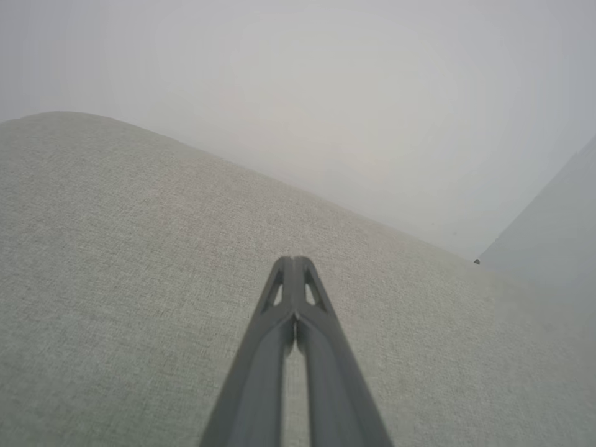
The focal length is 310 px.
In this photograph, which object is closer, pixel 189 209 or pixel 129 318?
pixel 129 318

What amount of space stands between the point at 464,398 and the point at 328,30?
54.2cm

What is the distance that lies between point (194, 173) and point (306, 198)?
0.483 ft

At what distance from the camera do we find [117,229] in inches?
9.68

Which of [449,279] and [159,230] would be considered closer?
[159,230]

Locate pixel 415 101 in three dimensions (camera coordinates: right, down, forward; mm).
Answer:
(220, -229, 566)

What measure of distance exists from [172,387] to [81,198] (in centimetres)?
18.4

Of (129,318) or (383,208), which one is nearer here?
(129,318)

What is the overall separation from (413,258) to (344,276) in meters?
0.138

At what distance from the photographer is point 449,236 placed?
2.435ft

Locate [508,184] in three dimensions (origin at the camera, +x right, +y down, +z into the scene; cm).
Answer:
(45.7, -8.4, 65.5)

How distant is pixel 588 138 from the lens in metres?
0.584

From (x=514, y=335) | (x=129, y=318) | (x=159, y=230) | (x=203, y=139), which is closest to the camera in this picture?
(x=129, y=318)

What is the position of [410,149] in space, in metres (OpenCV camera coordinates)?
(0.229, -0.150, 0.621)

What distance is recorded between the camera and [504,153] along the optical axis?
0.615m

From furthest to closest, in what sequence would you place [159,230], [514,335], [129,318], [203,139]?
[203,139]
[514,335]
[159,230]
[129,318]

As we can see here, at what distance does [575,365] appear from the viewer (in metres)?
0.343

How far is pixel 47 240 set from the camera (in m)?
0.215

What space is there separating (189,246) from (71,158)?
16.9 cm

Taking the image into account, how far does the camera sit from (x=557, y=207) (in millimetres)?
629

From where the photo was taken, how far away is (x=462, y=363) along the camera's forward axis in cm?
27.0

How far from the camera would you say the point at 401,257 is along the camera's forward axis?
1.246 ft

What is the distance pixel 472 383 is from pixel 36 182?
410mm
